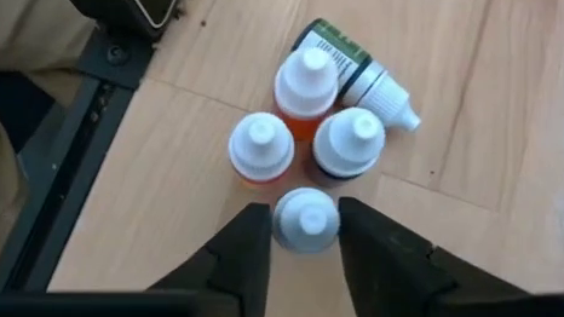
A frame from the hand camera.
> i need the depth for the surface at column 476, row 26
Measure in mm. Return JSON.
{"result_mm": 149}
> Could you tell me how far apart the surface at column 483, row 96 and the surface at column 98, row 131 really are? Measure in mm. Return JSON.
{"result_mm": 139}
> Need depth of the surface at column 483, row 96 from the camera. Measure in mm. Return JSON.
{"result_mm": 144}
> Not the pixel distance, the real one: how far is the surface at column 168, row 269 from the surface at column 476, row 26? Measure in mm. Return JSON.
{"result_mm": 142}
> Please determine how far apart the surface at column 285, row 52 and the surface at column 357, row 125 are. Measure in mm. Return JSON.
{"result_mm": 61}
